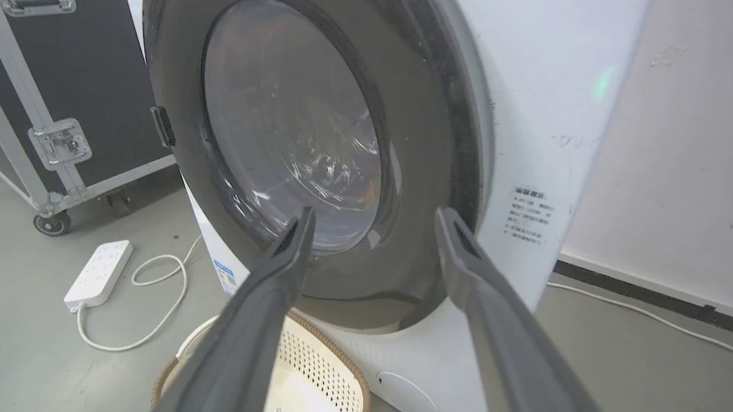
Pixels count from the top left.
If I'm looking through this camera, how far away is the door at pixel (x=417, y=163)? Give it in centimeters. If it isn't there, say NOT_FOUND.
24.4 cm or so.
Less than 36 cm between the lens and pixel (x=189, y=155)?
No.
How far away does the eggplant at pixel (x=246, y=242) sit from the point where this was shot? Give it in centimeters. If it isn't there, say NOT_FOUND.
NOT_FOUND
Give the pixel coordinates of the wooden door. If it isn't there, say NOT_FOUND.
NOT_FOUND
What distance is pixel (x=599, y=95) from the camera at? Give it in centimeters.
It's about 18.4 cm away.
